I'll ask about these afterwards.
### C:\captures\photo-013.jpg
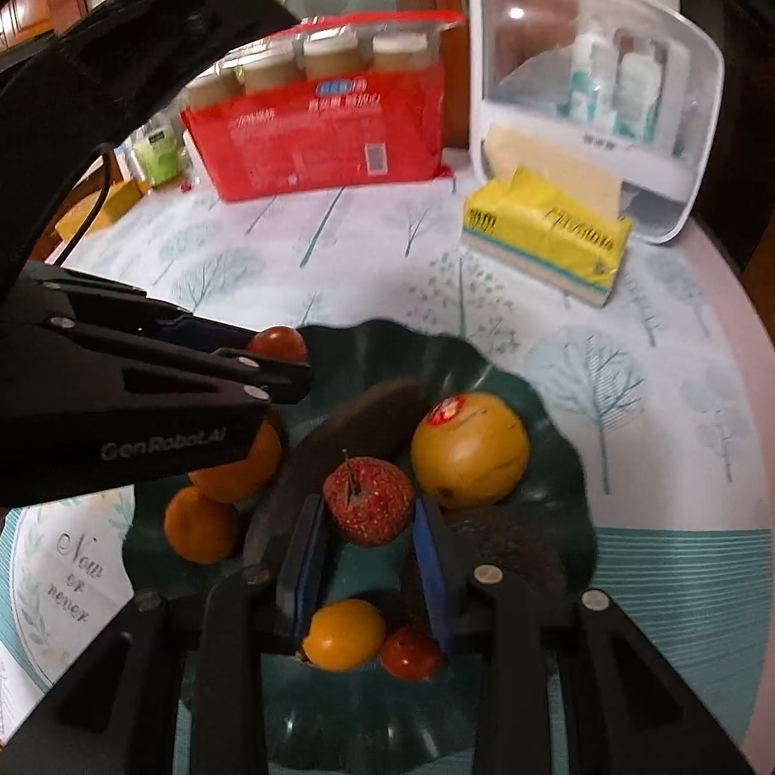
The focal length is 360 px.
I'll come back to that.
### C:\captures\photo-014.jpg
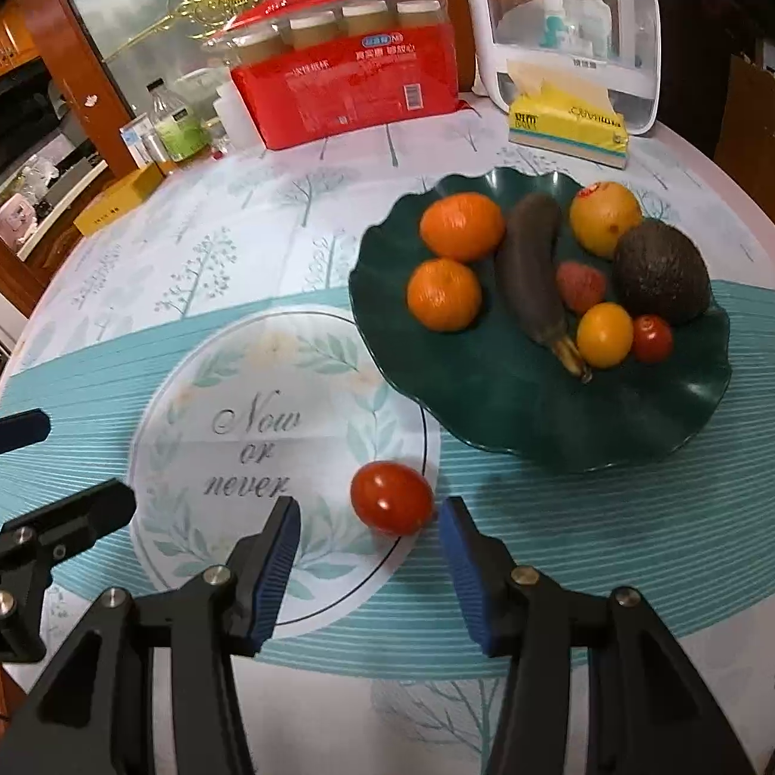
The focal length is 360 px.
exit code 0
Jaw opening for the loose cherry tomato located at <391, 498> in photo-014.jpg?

3.4 centimetres.

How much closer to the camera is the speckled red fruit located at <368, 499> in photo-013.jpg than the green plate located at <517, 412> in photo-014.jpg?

5.1 centimetres.

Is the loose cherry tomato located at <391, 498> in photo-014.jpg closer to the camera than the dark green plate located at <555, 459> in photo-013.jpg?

Yes.

